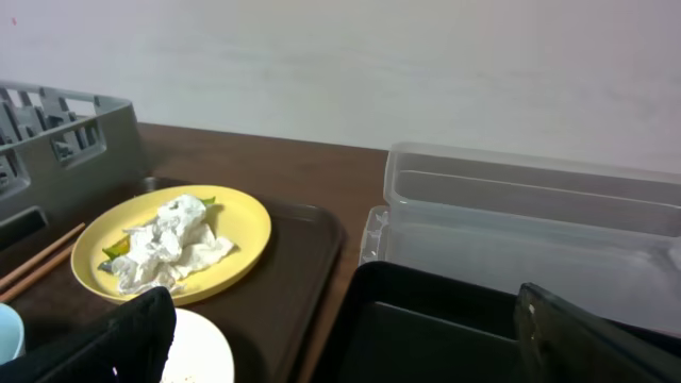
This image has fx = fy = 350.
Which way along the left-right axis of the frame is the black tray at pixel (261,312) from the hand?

left

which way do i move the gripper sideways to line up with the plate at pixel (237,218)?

left

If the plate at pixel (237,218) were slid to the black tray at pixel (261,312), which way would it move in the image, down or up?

down

